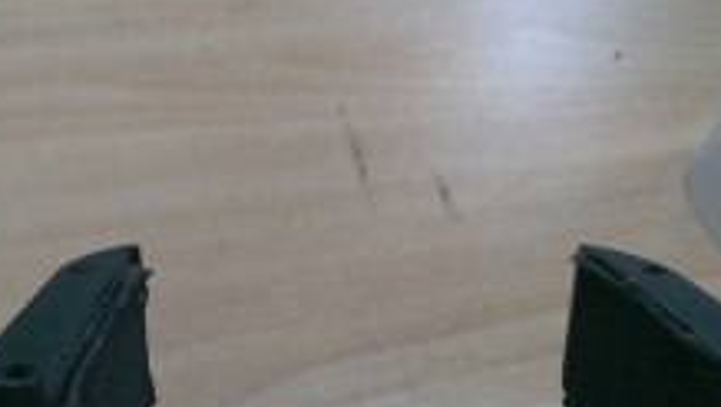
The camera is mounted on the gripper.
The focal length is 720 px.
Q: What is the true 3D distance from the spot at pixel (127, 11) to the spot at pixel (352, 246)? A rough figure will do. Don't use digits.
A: one hundred nineteen millimetres
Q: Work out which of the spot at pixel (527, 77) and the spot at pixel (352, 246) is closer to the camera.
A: the spot at pixel (352, 246)
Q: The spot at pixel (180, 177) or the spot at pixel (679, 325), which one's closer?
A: the spot at pixel (679, 325)
